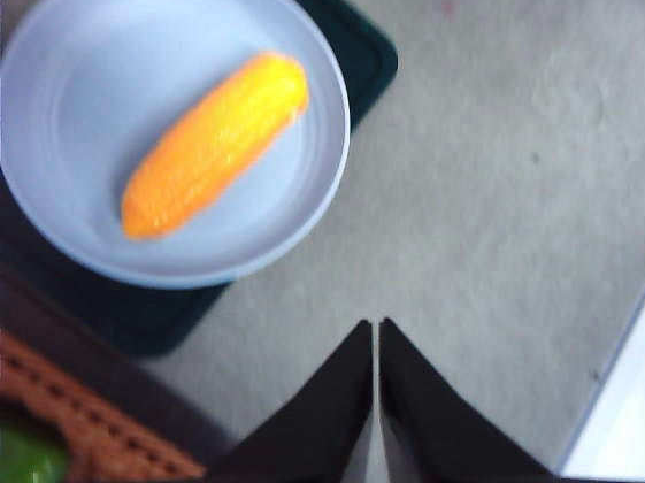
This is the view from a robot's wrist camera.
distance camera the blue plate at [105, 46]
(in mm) It's about 338 mm away.
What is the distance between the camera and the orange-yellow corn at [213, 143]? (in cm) I'd estimate 30.6 cm.
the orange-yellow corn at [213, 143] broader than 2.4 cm yes
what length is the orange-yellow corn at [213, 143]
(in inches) It measures roughly 5.8 in.
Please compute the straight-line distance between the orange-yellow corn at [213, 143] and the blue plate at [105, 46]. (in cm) Approximately 10.8 cm.
